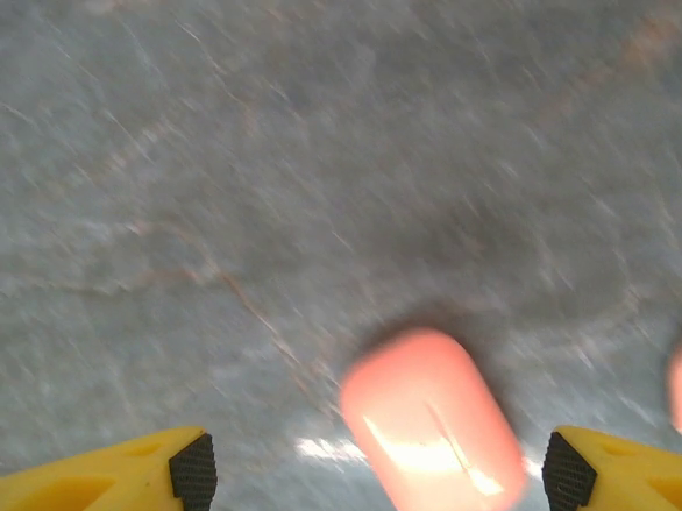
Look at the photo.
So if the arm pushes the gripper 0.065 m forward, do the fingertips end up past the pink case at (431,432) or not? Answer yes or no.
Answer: Yes
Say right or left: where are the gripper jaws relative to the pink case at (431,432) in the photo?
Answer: Left
